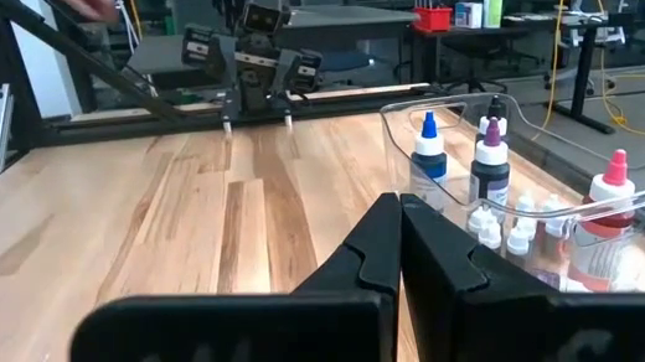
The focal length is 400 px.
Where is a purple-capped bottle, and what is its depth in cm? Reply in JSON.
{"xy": [490, 159], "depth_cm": 36.0}
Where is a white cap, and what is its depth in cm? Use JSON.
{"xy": [519, 244], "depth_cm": 33.3}
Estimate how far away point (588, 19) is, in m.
2.878
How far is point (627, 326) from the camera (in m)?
0.036
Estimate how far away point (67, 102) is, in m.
3.098
